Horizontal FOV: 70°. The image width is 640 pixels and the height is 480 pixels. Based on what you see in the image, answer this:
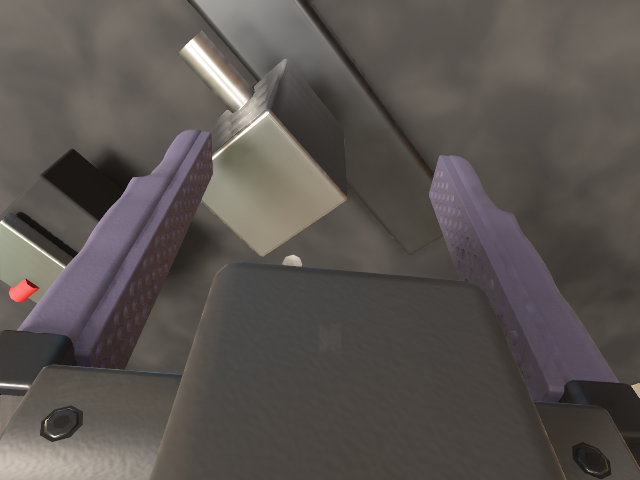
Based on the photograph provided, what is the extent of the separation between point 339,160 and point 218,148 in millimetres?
58

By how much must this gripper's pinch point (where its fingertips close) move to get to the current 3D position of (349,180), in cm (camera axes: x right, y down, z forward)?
(1.8, -1.2, 13.7)

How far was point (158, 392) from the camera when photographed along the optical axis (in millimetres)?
61

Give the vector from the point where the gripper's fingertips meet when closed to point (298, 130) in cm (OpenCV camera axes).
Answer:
(-1.0, -1.7, 1.7)

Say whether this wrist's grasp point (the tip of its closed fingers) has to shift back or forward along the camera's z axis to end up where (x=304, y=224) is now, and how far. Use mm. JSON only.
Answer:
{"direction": "forward", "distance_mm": 30}

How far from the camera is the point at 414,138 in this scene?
299mm

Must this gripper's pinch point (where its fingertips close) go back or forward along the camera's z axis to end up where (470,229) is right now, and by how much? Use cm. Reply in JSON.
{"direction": "back", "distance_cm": 4.0}

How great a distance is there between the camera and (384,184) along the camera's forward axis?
304 millimetres

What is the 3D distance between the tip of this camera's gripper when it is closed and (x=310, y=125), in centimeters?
4.3

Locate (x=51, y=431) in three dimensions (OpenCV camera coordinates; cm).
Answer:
(-3.2, 2.3, 5.5)

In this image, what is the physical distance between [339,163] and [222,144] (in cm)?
5.5

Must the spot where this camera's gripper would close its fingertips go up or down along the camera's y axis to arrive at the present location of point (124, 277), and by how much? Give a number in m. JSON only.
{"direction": "down", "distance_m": 0.035}

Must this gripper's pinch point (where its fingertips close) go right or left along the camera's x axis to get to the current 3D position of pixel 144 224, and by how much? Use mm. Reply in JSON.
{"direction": "left", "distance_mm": 44}

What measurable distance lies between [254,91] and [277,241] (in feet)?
0.25

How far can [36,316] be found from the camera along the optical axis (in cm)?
8.3

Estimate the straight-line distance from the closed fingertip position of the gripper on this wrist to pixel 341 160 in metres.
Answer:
0.05

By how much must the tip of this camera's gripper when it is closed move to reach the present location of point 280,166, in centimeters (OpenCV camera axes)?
(-1.7, -0.2, 1.5)

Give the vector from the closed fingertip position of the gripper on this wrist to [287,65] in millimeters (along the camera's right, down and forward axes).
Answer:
(-18, -59, 59)

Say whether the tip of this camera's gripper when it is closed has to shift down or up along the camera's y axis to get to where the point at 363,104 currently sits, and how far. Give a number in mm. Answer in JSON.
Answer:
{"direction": "up", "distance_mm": 54}

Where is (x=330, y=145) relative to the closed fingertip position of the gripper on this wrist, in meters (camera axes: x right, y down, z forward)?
(0.003, -0.016, 0.045)
